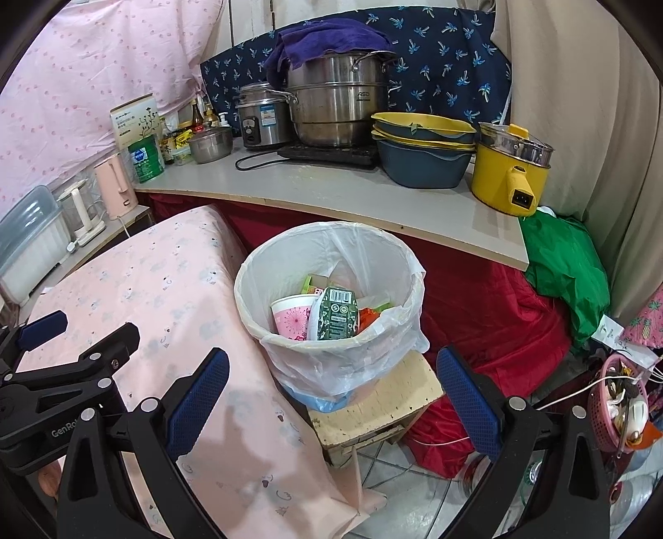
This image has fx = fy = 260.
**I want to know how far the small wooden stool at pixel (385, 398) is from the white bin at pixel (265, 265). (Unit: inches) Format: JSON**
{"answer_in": 12.8}

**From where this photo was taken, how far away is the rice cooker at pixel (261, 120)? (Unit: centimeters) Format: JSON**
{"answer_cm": 71.2}

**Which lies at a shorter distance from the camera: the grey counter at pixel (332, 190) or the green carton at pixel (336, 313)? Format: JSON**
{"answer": "green carton"}

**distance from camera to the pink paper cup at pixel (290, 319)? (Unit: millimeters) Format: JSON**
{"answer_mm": 392}

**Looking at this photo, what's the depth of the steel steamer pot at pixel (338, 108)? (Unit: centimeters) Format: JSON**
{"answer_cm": 51.5}

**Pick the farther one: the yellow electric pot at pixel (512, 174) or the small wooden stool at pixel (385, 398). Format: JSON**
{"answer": "small wooden stool"}

